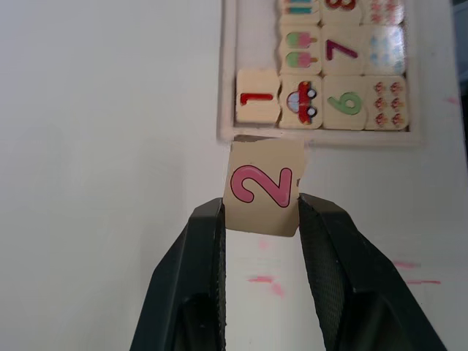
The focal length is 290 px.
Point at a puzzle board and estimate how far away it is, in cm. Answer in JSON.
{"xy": [341, 56], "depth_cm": 18.6}
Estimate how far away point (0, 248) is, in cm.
17.3
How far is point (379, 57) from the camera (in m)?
0.186
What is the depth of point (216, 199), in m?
0.099
